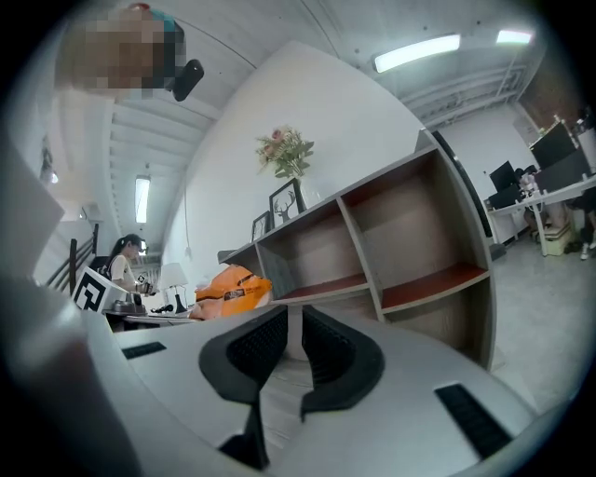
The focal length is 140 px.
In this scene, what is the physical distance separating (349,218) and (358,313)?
322 mm

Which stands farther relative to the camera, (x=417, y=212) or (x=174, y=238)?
(x=174, y=238)

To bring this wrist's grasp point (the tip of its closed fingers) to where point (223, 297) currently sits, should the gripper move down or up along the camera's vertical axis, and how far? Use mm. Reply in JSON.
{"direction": "down", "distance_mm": 22}

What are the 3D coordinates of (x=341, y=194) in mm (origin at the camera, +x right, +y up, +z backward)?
(104, 103, -317)

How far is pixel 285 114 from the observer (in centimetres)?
58.9

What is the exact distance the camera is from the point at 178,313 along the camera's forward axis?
2.434 ft

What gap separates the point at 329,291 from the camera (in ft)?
1.128

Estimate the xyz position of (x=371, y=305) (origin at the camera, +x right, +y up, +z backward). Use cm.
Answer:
(23.2, -21.4, -39.1)

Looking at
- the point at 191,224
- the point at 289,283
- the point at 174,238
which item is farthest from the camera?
the point at 174,238

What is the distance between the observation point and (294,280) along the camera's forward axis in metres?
0.548

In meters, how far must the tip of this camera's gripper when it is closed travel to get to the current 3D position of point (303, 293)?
0.330

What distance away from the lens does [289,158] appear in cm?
41.4

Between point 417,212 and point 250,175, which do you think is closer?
point 417,212

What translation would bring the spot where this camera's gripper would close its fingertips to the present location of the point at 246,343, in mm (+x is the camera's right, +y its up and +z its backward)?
(-20, -2, 46)

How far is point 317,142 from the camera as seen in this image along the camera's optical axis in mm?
495

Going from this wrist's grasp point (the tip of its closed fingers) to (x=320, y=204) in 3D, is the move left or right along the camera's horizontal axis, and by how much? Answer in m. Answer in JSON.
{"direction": "right", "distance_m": 0.065}

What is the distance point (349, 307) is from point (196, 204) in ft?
4.976

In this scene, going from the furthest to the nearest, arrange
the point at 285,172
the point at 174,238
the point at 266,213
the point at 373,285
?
the point at 174,238 → the point at 266,213 → the point at 285,172 → the point at 373,285

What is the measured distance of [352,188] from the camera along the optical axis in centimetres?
30.2

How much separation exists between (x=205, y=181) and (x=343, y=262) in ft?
4.394

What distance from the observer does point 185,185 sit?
60.20 inches

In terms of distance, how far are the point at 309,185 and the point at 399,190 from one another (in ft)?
0.879

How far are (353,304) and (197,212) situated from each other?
56.72 inches

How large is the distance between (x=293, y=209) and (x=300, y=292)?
0.294m

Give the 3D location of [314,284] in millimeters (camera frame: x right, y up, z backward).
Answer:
(62, -174, -502)

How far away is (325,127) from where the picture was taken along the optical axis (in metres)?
0.473

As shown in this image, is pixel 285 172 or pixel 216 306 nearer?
pixel 216 306
